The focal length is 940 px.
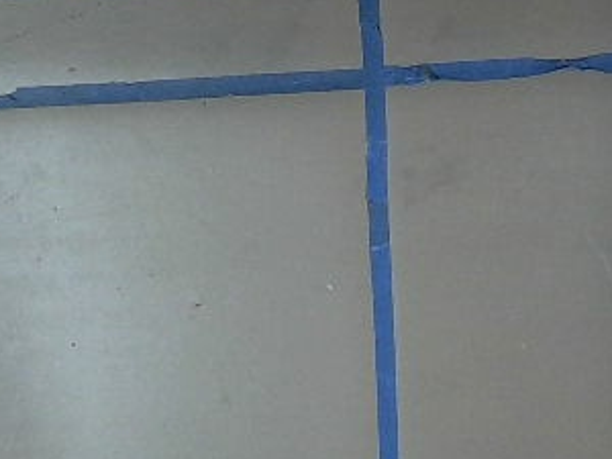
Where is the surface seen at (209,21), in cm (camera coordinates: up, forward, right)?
(10.1, 45.2, -4.7)

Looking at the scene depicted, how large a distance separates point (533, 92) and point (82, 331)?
0.26 m

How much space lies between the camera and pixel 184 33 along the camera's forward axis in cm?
45.4

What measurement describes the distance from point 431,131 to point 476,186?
0.117ft

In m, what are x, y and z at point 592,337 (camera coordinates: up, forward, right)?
(-0.055, 0.484, 0.145)

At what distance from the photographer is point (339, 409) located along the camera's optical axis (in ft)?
1.62

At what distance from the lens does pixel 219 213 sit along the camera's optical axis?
1.553 ft

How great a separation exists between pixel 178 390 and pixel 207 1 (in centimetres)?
19.9

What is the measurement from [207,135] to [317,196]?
6.3cm

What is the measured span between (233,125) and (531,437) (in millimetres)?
223

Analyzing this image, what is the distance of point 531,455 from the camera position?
498 mm

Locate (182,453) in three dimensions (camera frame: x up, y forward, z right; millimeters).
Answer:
(-117, 502, -65)

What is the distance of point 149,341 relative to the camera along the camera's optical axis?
0.49m

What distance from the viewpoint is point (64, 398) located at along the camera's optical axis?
0.50 m

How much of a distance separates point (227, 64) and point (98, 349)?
16.2 cm

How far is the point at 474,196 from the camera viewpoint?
469 mm

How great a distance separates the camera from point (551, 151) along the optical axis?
0.46 metres

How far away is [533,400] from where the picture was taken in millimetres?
492
